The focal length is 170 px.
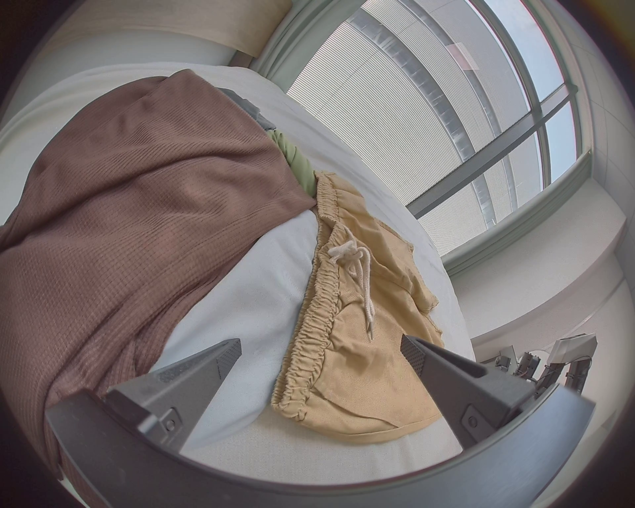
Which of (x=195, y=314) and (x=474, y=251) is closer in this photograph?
(x=195, y=314)

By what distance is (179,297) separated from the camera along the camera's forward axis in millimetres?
70

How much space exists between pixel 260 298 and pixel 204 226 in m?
0.059

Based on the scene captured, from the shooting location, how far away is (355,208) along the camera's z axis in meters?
0.230

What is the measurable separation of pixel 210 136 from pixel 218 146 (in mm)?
18

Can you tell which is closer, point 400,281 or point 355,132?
point 400,281

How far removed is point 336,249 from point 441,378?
13.6 centimetres

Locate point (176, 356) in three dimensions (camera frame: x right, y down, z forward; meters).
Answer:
(-0.071, 0.051, 0.062)

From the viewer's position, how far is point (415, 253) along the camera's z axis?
0.614 m

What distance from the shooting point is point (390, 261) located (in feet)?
0.777

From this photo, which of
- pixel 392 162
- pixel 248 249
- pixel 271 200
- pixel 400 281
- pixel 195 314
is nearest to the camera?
pixel 195 314

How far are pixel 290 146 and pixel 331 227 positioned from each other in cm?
14.1

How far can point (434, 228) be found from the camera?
1441 millimetres

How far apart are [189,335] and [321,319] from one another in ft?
0.329

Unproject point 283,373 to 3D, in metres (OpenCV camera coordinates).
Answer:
(-0.024, 0.085, 0.106)

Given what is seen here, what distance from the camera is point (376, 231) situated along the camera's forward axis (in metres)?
0.232

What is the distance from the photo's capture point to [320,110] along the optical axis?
89.5cm

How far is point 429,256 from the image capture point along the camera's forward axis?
2.755 feet

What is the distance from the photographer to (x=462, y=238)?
146.1cm

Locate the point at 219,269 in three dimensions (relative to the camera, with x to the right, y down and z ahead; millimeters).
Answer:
(-59, 9, 94)

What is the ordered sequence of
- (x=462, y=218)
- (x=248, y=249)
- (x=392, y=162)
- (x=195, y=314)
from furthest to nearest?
(x=462, y=218), (x=392, y=162), (x=248, y=249), (x=195, y=314)

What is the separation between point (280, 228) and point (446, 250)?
2.043m

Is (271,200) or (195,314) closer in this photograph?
(195,314)
